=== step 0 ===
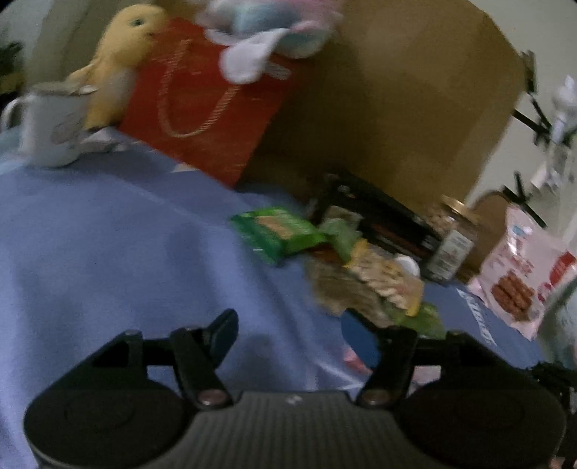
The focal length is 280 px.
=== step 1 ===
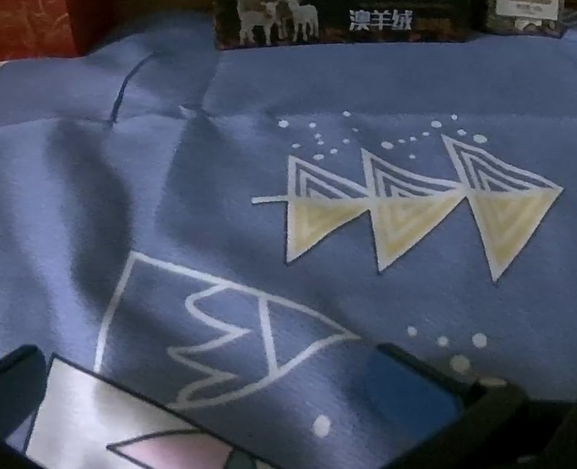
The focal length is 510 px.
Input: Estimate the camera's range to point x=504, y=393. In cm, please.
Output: 9.1cm
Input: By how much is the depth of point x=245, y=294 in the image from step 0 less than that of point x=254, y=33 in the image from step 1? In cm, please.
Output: 15.0cm
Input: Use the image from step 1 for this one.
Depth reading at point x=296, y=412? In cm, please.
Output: 14.5cm
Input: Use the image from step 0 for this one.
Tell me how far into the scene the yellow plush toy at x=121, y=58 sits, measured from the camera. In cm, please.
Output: 27.5cm
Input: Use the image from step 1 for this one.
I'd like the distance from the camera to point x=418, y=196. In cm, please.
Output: 21.8cm
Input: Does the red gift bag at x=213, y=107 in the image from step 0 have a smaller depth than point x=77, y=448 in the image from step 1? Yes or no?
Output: no
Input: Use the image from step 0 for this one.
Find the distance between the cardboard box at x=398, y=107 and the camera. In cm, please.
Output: 41.3cm
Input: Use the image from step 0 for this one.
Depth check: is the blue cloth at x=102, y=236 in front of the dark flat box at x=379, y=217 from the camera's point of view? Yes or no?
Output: yes
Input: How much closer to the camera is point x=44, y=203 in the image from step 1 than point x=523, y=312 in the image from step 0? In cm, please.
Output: 18.9cm
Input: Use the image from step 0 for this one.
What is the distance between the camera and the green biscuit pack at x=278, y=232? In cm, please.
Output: 26.1cm
